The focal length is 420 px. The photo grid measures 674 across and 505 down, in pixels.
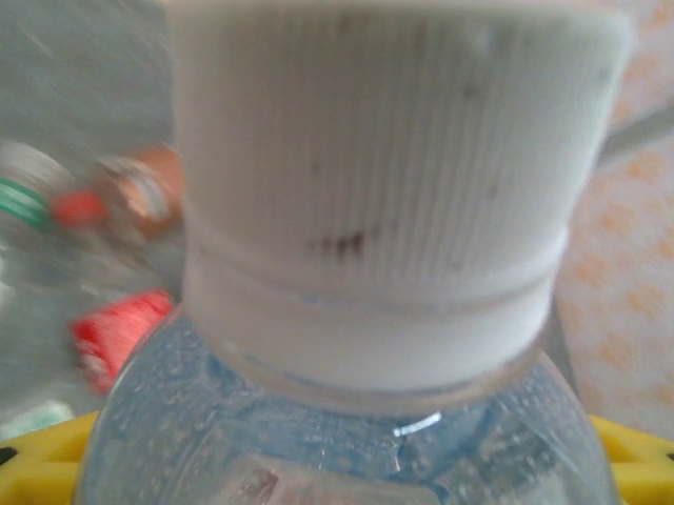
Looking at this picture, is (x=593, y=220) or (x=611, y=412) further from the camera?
(x=593, y=220)

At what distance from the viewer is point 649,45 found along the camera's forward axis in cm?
53.2

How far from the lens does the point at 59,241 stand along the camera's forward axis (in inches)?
11.53

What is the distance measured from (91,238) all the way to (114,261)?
4.0 cm

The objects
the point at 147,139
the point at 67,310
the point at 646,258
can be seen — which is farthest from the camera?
the point at 646,258

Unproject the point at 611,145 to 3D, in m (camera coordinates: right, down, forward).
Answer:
(0.477, -0.184, 0.700)

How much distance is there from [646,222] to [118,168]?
29.64 inches

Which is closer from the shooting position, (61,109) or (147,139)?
(61,109)

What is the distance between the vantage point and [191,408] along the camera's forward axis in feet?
0.258

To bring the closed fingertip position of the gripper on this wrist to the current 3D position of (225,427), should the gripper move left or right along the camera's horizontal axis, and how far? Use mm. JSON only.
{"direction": "left", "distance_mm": 20}

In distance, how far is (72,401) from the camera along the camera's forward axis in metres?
0.267

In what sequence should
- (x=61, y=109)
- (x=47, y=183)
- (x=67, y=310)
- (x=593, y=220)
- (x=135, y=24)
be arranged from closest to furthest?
(x=47, y=183) → (x=67, y=310) → (x=61, y=109) → (x=135, y=24) → (x=593, y=220)

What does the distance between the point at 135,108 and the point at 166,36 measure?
0.098 metres

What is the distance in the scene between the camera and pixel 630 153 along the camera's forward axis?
69.2cm

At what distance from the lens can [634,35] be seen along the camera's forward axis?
1.694ft

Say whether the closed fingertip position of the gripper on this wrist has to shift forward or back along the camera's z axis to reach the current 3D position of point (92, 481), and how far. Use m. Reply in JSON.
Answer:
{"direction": "back", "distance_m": 0.036}

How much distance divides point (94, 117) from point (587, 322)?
771mm

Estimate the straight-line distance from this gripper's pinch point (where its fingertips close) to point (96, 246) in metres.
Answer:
0.279

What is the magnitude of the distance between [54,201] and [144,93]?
6.05 inches

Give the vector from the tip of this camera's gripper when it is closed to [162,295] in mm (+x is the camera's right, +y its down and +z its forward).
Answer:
(-112, -8, 176)

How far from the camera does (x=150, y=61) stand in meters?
0.383

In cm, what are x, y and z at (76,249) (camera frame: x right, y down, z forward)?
(-18.5, -0.3, 29.7)

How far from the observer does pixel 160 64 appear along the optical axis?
1.273ft

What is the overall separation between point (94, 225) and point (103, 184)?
0.093 feet

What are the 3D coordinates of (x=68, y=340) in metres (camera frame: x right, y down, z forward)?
(-0.177, 0.059, 0.277)

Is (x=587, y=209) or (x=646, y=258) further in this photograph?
(x=587, y=209)

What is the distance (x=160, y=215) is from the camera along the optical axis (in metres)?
0.286
